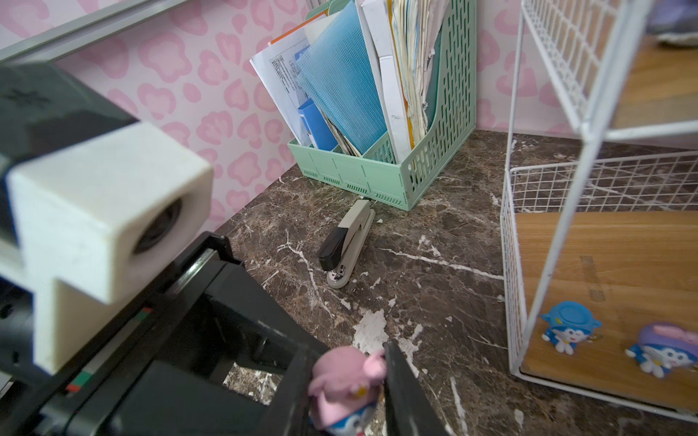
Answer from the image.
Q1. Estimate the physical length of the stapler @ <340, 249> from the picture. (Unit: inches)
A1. 6 inches.

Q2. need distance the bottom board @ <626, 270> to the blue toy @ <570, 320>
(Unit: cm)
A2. 11 centimeters.

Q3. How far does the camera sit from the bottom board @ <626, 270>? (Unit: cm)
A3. 25 centimeters.

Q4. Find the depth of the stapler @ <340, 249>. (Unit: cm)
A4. 36 centimeters.

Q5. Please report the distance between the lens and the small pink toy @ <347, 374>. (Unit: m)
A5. 0.09 meters.

